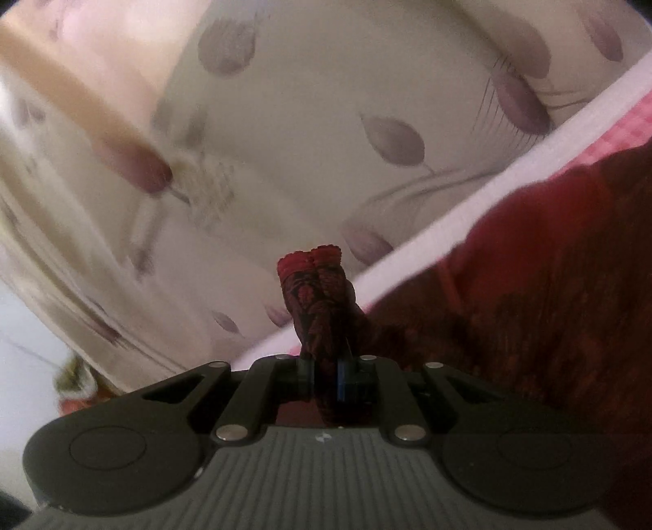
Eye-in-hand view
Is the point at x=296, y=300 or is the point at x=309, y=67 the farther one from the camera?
It's the point at x=309, y=67.
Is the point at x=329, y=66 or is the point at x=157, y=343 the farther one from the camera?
It's the point at x=157, y=343.
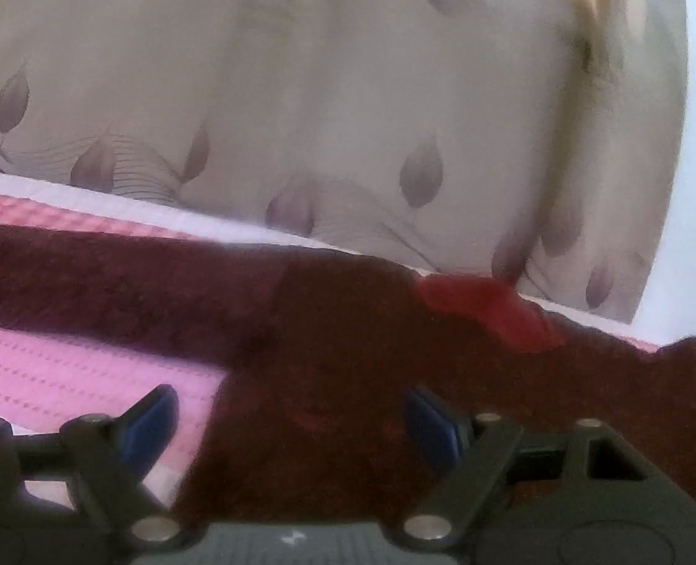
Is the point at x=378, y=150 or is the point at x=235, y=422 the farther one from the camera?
It's the point at x=378, y=150.
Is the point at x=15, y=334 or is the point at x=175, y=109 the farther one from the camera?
It's the point at x=175, y=109.
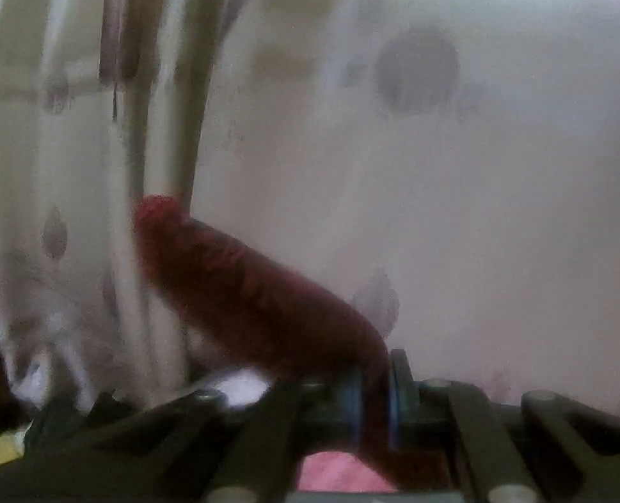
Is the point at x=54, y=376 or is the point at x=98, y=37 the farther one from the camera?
It's the point at x=54, y=376.
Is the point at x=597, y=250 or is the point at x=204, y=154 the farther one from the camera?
It's the point at x=204, y=154.
